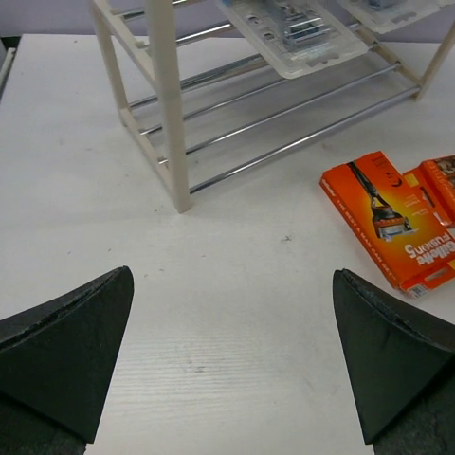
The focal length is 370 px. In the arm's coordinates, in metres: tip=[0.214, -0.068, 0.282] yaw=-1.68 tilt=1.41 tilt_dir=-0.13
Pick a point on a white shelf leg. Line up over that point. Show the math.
White shelf leg: pixel (165, 27)
Where the gripper would land: (221, 380)
Offset right in the image: about -0.050 m
Offset up in the image: about 0.183 m
Image right, in the arm's axes = (cos(yaw), sin(yaw)) = (cos(-1.68), sin(-1.68)) = (-0.109, -0.994)
Image up, in the arm's axes = (-sin(yaw), cos(yaw)) = (0.994, -0.109)
Move = offset right * image right + offset up * image up = -0.050 * (-0.109, -0.994) + 0.183 * (0.994, -0.109) = (0.187, 0.030) m
New position = tip + move = (0.214, -0.068) + (0.187, 0.030) = (0.401, -0.038) m
Distance to move = sqrt(0.187^2 + 0.030^2) = 0.189 m
Lined up before the move (within 0.02 m)? 0.189 >= 0.02, so no
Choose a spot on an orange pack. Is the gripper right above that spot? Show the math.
Orange pack: pixel (386, 212)
Where the gripper would land: (221, 380)
Offset right in the image: about 0.200 m
Offset up in the image: about 0.200 m
Image right, in the arm's axes = (cos(yaw), sin(yaw)) = (cos(-1.68), sin(-1.68)) = (-0.109, -0.994)
Image up, in the arm's axes = (-sin(yaw), cos(yaw)) = (0.994, -0.109)
Move = offset right * image right + offset up * image up = 0.200 * (-0.109, -0.994) + 0.200 * (0.994, -0.109) = (0.177, -0.221) m
New position = tip + move = (0.214, -0.068) + (0.177, -0.221) = (0.391, -0.289) m
Distance to move = sqrt(0.177^2 + (-0.221)^2) = 0.283 m
Lined up (within 0.02 m)? 0.283 >= 0.02, so no
